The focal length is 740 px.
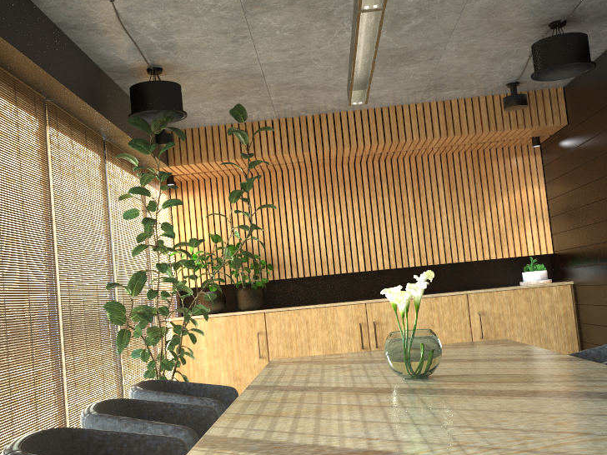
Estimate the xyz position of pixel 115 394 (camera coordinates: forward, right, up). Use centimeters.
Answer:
(657, -169, -150)

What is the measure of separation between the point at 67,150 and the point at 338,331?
4282 mm

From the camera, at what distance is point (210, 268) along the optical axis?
9719 millimetres

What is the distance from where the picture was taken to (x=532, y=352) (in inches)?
178

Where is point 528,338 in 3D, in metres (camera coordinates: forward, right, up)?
(8.90, 2.67, -1.33)

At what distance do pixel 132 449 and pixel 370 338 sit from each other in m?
5.98

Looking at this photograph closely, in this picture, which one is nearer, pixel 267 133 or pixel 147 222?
pixel 147 222

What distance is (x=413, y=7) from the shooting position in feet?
18.6

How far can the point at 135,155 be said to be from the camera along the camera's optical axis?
7906 millimetres

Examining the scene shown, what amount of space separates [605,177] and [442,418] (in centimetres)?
576

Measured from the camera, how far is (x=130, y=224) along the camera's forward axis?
7.67 m

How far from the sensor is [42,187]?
210 inches

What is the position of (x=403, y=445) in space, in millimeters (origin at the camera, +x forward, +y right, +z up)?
(2223, 298, -654)

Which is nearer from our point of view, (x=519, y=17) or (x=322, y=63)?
(x=519, y=17)

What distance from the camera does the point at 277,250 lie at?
9.91m

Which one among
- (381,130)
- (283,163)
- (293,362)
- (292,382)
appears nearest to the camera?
(292,382)

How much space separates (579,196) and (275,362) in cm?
463

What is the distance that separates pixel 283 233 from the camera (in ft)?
31.9

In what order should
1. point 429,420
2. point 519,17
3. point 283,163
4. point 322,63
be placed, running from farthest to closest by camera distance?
point 283,163 → point 322,63 → point 519,17 → point 429,420

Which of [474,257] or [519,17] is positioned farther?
[474,257]

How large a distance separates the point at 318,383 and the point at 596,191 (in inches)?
202

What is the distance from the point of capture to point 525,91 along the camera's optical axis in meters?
8.62

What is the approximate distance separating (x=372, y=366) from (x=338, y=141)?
4477mm
